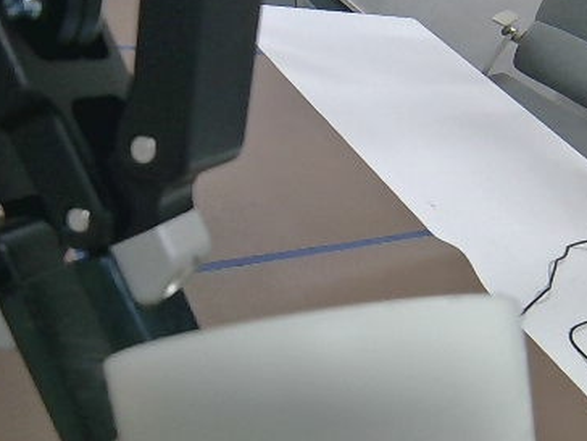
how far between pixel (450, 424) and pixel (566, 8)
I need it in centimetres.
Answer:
It's about 273.1 centimetres.
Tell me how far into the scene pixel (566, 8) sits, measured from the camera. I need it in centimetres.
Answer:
About 257.4 centimetres.
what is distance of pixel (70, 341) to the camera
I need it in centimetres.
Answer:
The camera is 15.3 centimetres from pixel (70, 341).
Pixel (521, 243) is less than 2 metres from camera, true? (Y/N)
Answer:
Y
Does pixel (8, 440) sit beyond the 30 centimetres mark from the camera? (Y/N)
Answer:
Y
